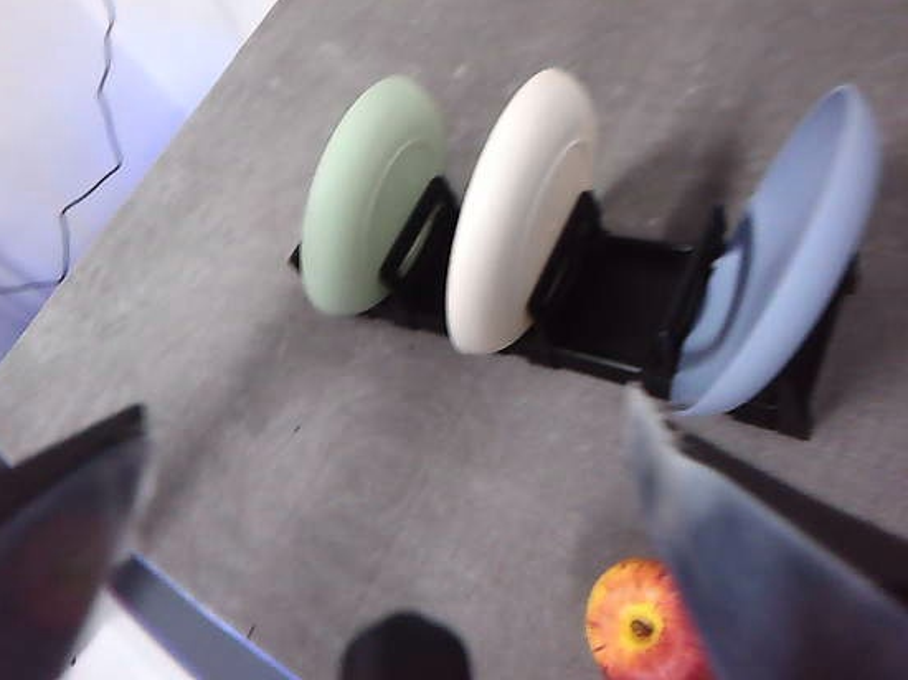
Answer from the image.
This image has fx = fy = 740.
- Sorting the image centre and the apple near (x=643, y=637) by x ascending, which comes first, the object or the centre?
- the centre
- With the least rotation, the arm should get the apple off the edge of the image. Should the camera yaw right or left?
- left
